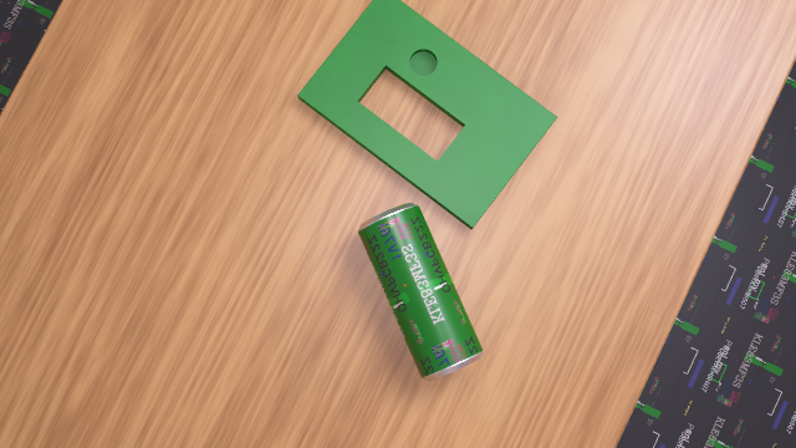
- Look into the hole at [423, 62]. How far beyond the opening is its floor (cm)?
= 0.8
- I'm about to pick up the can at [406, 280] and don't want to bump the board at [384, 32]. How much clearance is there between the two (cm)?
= 1.6
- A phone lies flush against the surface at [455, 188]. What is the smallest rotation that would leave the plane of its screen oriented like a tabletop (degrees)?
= 0
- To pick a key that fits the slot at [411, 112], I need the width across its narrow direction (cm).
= 3.8
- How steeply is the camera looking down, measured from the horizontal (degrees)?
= 84
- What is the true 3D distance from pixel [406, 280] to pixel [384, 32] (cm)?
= 21.1
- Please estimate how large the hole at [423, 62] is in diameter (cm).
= 2.3
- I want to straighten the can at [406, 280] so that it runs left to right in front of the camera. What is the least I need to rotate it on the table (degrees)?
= 66
